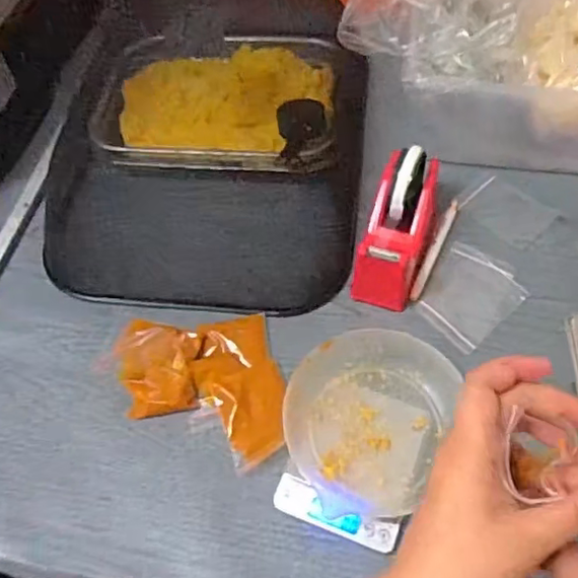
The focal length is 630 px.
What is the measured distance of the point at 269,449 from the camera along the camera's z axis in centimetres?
57.2

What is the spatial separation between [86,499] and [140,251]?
0.850 ft

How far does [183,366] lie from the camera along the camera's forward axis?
1.923ft

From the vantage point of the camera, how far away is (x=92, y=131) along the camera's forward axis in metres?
0.740

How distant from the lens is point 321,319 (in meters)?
0.639

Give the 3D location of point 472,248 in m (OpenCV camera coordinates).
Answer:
(0.196, -0.043, 0.663)

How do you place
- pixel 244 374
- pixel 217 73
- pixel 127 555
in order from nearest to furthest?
pixel 127 555 < pixel 244 374 < pixel 217 73

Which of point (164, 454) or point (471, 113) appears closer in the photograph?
point (164, 454)

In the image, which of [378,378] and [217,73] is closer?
[378,378]

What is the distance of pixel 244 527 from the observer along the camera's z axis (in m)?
0.536

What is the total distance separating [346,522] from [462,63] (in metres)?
0.480

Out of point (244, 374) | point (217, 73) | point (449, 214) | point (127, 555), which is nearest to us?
point (127, 555)

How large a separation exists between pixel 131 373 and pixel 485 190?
431mm

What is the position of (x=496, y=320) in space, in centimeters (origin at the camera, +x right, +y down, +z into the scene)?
(20.8, 3.1, 62.3)

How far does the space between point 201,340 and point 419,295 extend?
22.5 cm

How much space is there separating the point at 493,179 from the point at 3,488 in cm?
58.7

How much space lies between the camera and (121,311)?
657 millimetres

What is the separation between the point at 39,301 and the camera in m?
0.664

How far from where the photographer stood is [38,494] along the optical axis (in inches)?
22.43

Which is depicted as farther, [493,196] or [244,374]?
[493,196]

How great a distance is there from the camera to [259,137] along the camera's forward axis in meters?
0.728

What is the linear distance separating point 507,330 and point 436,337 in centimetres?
7.1

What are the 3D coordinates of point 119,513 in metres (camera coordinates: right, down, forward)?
(-0.145, 0.192, 0.560)
